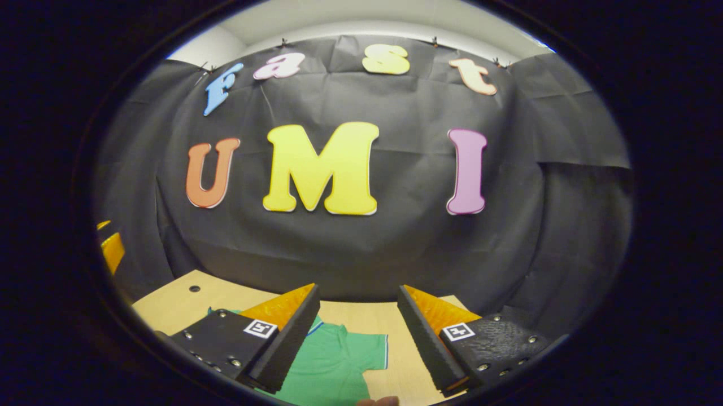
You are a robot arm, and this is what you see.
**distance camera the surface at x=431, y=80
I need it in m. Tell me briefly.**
In this image, the depth of the surface at x=431, y=80 is roughly 0.52m.

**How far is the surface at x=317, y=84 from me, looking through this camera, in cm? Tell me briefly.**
Looking through the camera, the surface at x=317, y=84 is about 51cm away.

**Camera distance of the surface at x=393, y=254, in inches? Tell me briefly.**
Relative to the camera, the surface at x=393, y=254 sits at a depth of 21in.

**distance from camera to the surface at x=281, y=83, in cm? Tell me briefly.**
The depth of the surface at x=281, y=83 is 50cm.

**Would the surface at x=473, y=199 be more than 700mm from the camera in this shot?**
Nope

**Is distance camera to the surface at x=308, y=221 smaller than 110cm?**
Yep

